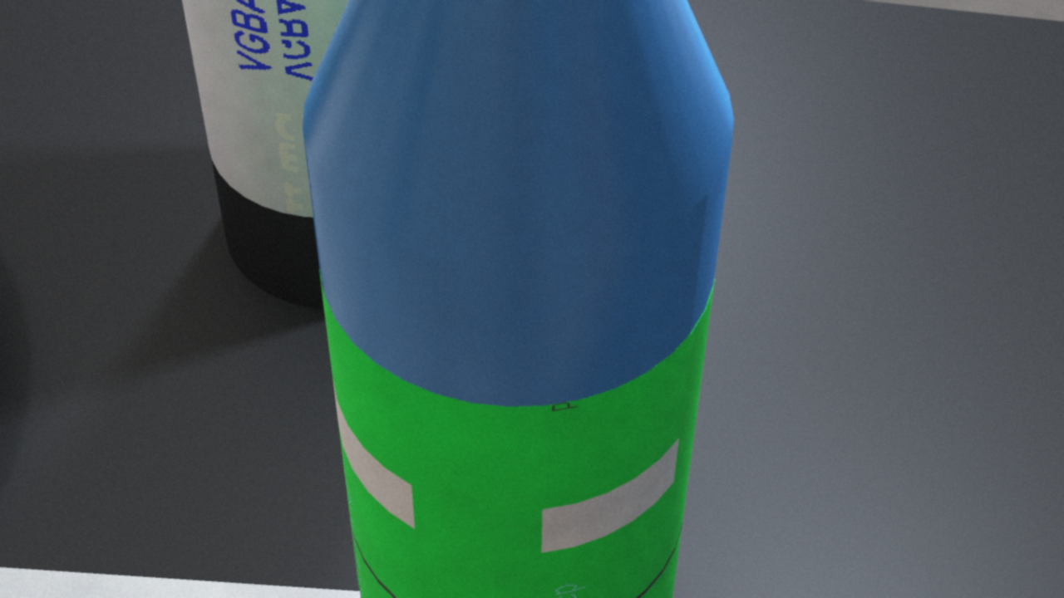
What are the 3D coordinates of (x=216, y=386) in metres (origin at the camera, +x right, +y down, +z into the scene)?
(-0.093, 0.026, 0.495)

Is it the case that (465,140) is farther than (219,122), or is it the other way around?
(219,122)

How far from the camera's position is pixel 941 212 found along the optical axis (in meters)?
0.546

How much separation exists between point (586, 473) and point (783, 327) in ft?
0.682

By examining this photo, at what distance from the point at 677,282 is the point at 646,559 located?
0.282 ft

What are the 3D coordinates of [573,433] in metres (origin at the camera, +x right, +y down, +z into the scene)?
(0.008, 0.025, 0.306)

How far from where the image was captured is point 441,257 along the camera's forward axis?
27.3 cm

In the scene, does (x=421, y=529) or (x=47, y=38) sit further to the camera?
(x=47, y=38)

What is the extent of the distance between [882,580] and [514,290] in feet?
0.707

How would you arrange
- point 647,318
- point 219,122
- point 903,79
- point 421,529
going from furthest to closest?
1. point 903,79
2. point 219,122
3. point 421,529
4. point 647,318

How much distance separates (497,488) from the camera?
1.039ft

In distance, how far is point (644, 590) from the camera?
36.5 cm

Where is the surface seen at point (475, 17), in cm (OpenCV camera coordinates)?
(-0.9, -4.3, 25.5)

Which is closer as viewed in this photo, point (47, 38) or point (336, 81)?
point (336, 81)

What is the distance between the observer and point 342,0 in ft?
1.409

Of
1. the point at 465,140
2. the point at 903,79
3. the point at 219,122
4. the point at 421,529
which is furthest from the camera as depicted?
the point at 903,79

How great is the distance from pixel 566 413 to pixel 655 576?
0.080m

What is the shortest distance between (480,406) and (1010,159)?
0.321 meters

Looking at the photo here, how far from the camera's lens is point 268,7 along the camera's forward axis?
0.430 meters

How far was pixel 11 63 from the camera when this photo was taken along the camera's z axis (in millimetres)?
592

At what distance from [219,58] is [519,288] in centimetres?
20.6

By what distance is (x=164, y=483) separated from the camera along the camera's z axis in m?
0.471

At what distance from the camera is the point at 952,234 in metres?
0.539
